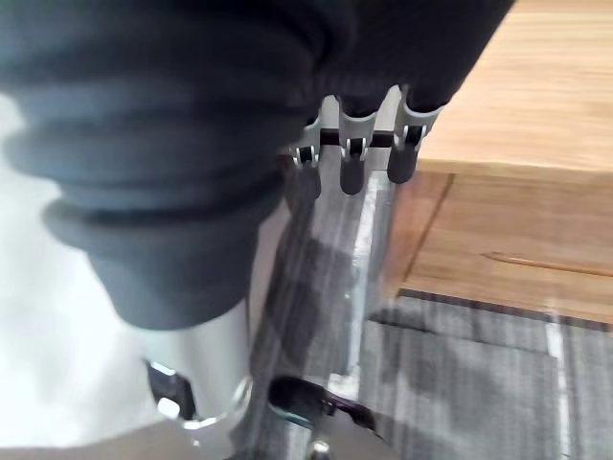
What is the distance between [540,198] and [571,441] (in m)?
0.504

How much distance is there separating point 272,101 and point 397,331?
0.626 m

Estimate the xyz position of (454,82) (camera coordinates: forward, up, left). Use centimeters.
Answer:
(8.7, 4.6, -4.7)

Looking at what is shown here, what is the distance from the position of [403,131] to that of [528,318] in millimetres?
629

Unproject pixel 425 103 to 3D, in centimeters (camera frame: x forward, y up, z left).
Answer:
(11.1, 5.2, -4.9)

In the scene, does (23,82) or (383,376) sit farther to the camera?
(383,376)

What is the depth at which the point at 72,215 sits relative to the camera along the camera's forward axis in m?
0.070

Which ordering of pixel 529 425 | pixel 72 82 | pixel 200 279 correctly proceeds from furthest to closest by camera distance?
pixel 529 425 > pixel 200 279 > pixel 72 82

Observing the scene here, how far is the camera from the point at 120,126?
52 millimetres

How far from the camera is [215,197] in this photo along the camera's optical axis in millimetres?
67

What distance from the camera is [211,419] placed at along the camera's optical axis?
14.2 centimetres

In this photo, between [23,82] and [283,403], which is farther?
[283,403]

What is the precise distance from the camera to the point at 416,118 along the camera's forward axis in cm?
12.6

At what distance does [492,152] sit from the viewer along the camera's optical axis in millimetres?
261

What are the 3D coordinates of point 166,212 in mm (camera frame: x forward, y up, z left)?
(66, 7, 27)

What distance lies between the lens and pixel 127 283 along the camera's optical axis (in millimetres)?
86

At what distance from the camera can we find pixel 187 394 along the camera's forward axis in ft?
0.414

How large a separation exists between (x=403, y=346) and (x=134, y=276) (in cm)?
61.2

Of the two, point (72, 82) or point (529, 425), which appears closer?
point (72, 82)

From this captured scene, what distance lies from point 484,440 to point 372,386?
202 millimetres

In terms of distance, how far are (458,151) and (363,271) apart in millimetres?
430

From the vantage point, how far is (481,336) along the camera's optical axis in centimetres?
58.2

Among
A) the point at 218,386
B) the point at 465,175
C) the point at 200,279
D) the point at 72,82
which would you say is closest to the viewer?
the point at 72,82
